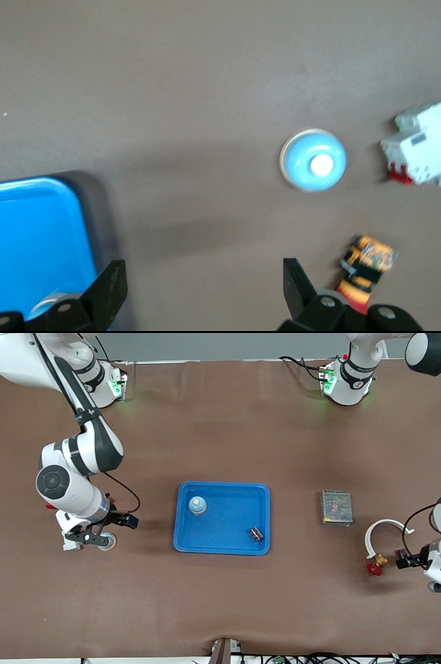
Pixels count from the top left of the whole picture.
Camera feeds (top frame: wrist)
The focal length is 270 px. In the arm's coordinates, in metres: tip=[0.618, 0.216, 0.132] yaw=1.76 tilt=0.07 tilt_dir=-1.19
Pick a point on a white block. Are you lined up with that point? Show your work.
White block: at (420, 144)
Spot straight below the gripper: (219, 204)
Error right in the picture ≈ 0.191 m
Error up in the picture ≈ 0.068 m
Picture right, in the arm's axes = (cos(yaw), sin(yaw)) = (cos(1.76), sin(1.76)) = (-0.188, 0.982)
Picture up, in the arm's axes = (-sin(yaw), cos(yaw)) = (-0.982, -0.188)
Move = error right × picture right + error up × picture up = 0.191 × (-0.188, 0.982) + 0.068 × (-0.982, -0.188) = (-0.103, 0.175) m
New position = tip + move = (0.618, 0.216) + (-0.103, 0.175) = (0.515, 0.391) m
Distance to move = √((-0.103)² + 0.175²) = 0.203 m
Lined up (within 0.02 m)? 0.203 ≥ 0.02, so no
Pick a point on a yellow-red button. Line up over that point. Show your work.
Yellow-red button: at (365, 259)
Spot straight below the gripper: (219, 204)
Error right in the picture ≈ 0.152 m
Error up in the picture ≈ -0.052 m
Picture right, in the arm's axes = (cos(yaw), sin(yaw)) = (cos(1.76), sin(1.76)) = (-0.188, 0.982)
Picture up, in the arm's axes = (-sin(yaw), cos(yaw)) = (-0.982, -0.188)
Move = error right × picture right + error up × picture up = 0.152 × (-0.188, 0.982) + (-0.052) × (-0.982, -0.188) = (0.022, 0.159) m
New position = tip + move = (0.618, 0.216) + (0.022, 0.159) = (0.640, 0.375) m
Distance to move = √(0.022² + 0.159²) = 0.161 m
Lined up already (within 0.02 m)? 0.161 ≥ 0.02, so no
